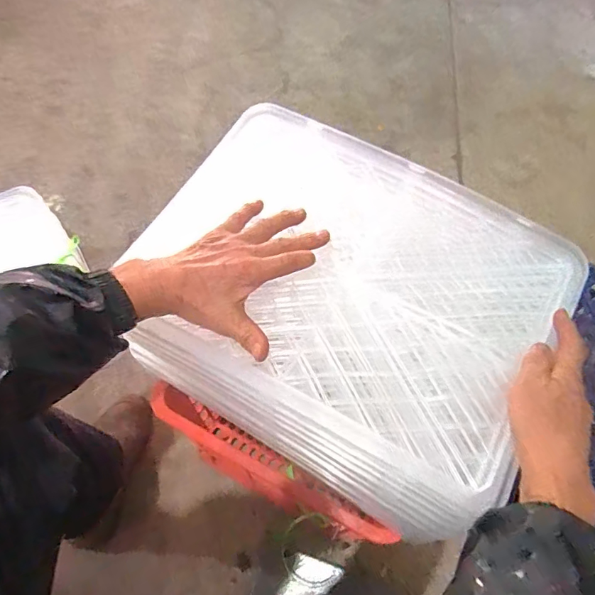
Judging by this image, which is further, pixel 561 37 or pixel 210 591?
pixel 561 37

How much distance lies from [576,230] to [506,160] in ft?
0.789

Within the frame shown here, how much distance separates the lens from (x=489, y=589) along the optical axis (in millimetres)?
253

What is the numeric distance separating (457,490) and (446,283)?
0.212 m

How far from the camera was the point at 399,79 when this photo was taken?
1325 mm

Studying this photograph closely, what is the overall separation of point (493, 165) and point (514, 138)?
0.102 metres

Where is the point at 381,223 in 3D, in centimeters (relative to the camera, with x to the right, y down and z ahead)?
(9.4, -7.9, 51.9)

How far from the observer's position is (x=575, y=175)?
1.135 meters

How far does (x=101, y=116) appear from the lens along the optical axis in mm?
1224

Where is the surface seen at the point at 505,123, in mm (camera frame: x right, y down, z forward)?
(540, -443, 1241)

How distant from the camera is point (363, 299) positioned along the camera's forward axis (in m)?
0.468

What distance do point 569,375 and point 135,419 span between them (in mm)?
647

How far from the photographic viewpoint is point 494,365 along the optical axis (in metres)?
0.438

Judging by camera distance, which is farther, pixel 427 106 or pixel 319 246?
pixel 427 106

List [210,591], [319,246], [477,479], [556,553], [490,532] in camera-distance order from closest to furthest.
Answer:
[556,553]
[490,532]
[477,479]
[319,246]
[210,591]

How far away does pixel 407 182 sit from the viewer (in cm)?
52.4

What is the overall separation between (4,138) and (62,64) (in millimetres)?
277

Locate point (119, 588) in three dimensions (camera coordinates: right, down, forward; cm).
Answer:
(-26.9, 44.2, 65.4)

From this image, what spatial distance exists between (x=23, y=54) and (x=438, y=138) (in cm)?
113.9

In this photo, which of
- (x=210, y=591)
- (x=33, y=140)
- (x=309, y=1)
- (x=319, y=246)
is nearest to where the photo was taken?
(x=319, y=246)

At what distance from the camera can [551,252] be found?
48.4cm

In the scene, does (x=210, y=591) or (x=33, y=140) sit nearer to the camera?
(x=210, y=591)

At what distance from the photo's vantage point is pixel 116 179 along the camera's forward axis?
1.136 meters
